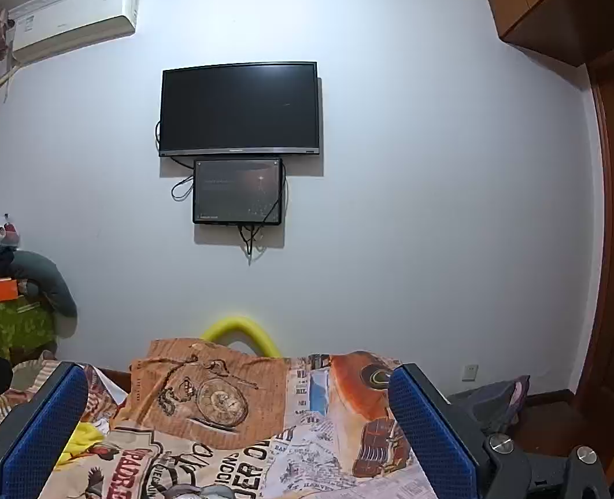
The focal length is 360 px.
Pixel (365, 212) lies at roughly 1.59m from the camera.
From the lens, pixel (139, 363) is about 0.76m away.
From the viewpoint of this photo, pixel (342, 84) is 1.54m away.
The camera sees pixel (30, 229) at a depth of 1.55m.
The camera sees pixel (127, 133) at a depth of 1.53m.
